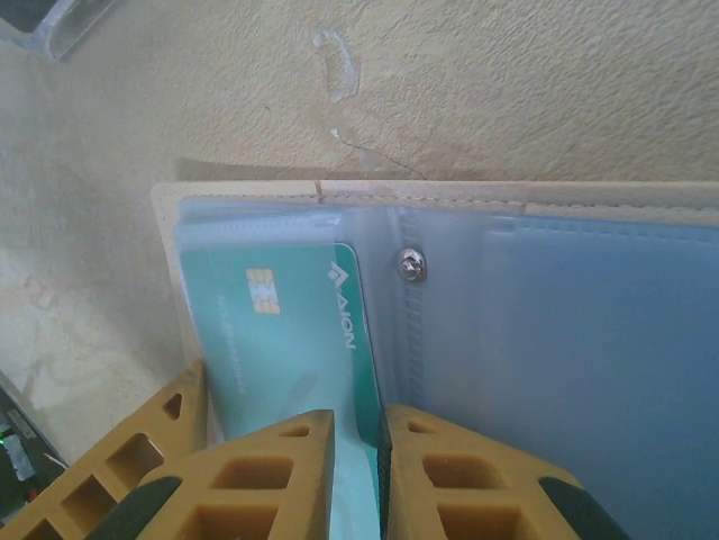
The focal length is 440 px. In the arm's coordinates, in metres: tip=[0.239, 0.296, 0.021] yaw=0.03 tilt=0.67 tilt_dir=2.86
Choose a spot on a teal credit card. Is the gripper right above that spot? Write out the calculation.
Teal credit card: pixel (278, 309)
Going straight down, the gripper lands at: (366, 421)
Gap right in the image ~ -0.022 m
Gap up in the image ~ 0.022 m
Image right, in the arm's axes = (cos(yaw), sin(yaw)) = (cos(0.03), sin(0.03)) = (1.000, 0.030)
Image up, in the arm's axes = (-sin(yaw), cos(yaw)) = (-0.030, 1.000)
Move = gap right * image right + gap up * image up = -0.022 * (1.000, 0.030) + 0.022 * (-0.030, 1.000) = (-0.023, 0.021) m
New position = tip + move = (0.239, 0.296) + (-0.023, 0.021) = (0.216, 0.317) m
Distance to move = sqrt((-0.023)**2 + 0.021**2) = 0.031 m
Lined up (within 0.02 m)? 0.031 >= 0.02, so no
